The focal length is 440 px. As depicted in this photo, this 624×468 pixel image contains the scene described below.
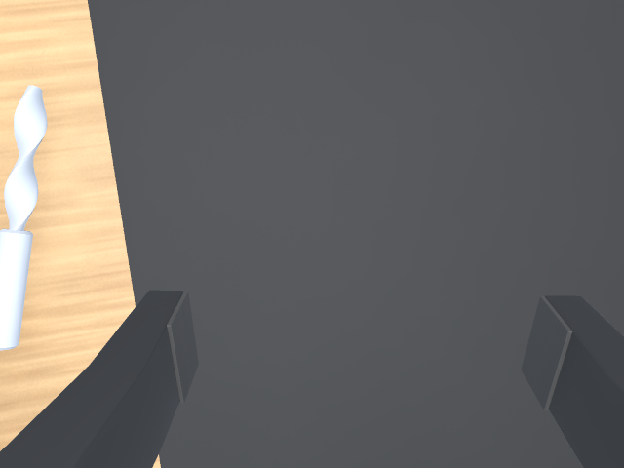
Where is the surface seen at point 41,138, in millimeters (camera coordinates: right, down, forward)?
(-112, -39, 181)

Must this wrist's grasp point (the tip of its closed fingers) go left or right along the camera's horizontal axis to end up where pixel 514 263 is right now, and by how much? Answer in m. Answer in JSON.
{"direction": "right", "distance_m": 0.084}

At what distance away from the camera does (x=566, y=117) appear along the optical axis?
215mm

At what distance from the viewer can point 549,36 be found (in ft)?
0.704

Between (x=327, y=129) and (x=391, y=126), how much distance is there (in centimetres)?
3.0

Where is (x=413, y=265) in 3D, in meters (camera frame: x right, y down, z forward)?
(0.048, 0.015, 0.205)

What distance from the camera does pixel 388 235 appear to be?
0.669 ft

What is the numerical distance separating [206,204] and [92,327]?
72 millimetres

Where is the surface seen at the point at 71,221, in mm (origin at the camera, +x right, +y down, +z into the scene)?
(-103, -5, 189)

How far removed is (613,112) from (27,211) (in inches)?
10.73

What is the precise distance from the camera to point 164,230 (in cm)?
19.3

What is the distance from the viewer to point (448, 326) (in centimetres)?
20.6

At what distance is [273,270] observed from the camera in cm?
19.8

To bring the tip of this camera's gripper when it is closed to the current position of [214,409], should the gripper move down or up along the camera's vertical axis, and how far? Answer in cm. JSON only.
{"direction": "down", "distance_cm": 5.2}

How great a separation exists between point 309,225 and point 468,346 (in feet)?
0.309

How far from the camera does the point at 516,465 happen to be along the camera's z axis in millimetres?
208

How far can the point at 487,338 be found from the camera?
20.8 cm

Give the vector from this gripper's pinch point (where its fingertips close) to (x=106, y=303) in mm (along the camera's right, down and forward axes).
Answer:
(-101, 5, 75)

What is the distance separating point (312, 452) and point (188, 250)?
107mm

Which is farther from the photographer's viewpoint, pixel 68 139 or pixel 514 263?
pixel 514 263

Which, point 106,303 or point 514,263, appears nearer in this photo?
point 106,303

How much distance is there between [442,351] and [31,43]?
22.8cm

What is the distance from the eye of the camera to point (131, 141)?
0.631ft

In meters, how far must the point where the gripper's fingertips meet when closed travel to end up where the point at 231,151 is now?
0.114
